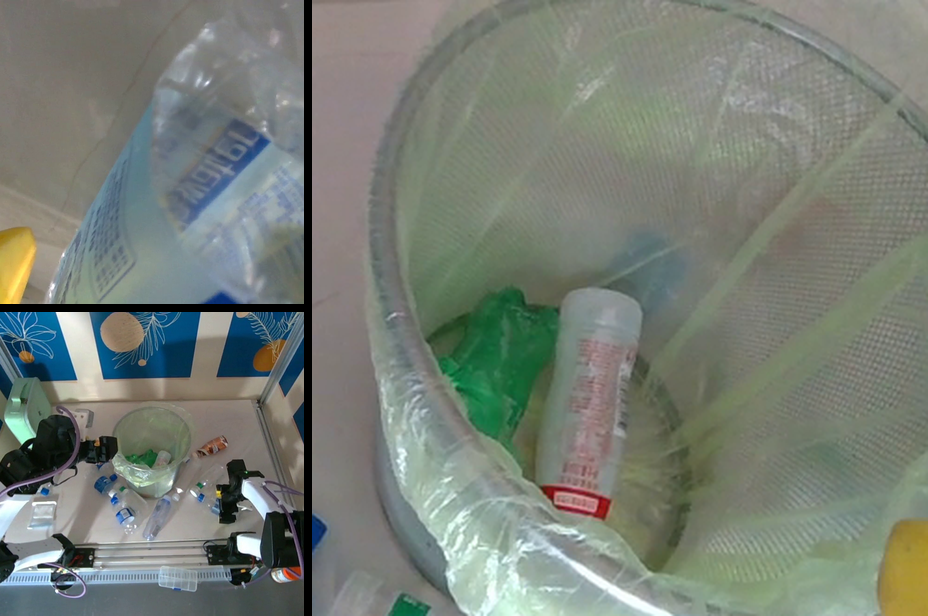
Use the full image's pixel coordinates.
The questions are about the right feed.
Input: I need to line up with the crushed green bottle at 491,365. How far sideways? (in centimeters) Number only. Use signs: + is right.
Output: -2.8
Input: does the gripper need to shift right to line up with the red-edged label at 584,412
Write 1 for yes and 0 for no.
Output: 1
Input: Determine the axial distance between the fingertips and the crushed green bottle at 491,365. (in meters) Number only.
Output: 0.331
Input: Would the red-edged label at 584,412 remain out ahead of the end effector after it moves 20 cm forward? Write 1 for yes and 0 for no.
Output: 1
